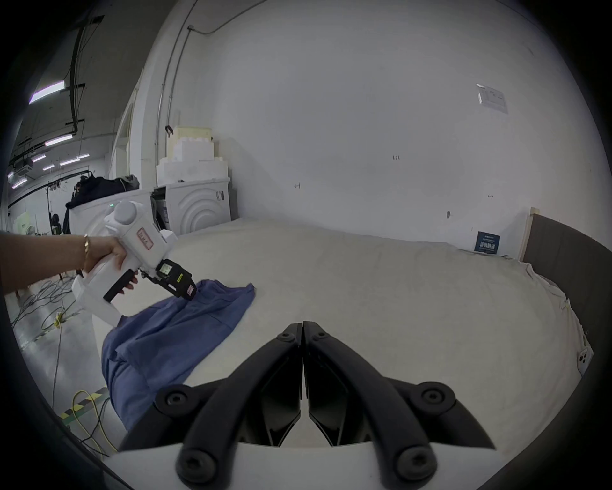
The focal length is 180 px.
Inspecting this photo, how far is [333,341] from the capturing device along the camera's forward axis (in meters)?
0.080

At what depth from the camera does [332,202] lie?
3.717ft

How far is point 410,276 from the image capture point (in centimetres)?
53.5

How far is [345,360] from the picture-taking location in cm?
6.5

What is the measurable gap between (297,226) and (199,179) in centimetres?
82.6

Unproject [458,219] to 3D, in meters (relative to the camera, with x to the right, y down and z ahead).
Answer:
(0.871, -0.147, 0.789)

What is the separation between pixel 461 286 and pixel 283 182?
47.84 inches

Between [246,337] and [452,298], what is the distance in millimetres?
545

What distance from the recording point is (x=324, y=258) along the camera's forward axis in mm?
679

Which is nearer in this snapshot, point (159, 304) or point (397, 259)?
point (159, 304)

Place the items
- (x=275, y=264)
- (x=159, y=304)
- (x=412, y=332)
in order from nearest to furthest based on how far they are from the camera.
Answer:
(x=412, y=332)
(x=159, y=304)
(x=275, y=264)

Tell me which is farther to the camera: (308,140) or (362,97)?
(308,140)

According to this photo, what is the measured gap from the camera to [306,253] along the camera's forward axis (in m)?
0.726

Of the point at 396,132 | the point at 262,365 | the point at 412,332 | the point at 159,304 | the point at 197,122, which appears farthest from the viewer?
the point at 197,122

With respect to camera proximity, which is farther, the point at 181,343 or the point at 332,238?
the point at 332,238

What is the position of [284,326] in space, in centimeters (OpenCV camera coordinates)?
(-4.6, 16.9, 35.4)

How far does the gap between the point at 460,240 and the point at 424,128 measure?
2.199 feet

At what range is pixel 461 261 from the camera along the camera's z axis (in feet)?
2.004

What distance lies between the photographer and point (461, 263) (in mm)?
595

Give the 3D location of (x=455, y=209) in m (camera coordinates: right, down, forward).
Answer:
(0.845, -0.202, 0.785)

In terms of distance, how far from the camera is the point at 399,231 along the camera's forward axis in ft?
3.233

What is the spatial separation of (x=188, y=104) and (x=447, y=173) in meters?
2.593

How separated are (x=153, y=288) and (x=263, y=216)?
1.083 meters
